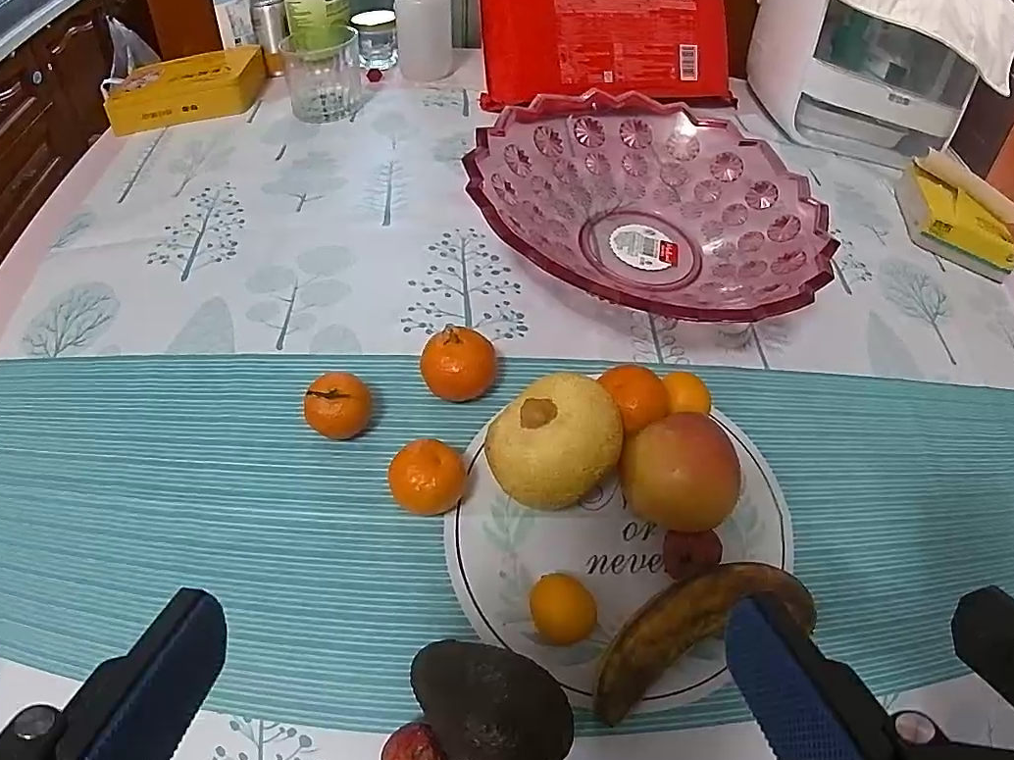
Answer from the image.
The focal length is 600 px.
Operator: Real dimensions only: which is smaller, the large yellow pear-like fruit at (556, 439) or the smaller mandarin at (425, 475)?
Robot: smaller mandarin
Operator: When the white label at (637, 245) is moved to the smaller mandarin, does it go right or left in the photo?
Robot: left
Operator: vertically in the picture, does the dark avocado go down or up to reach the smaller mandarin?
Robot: up
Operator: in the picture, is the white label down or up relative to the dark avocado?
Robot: up
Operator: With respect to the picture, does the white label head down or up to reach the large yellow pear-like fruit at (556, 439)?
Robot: down
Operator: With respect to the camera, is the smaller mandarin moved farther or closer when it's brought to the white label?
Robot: farther
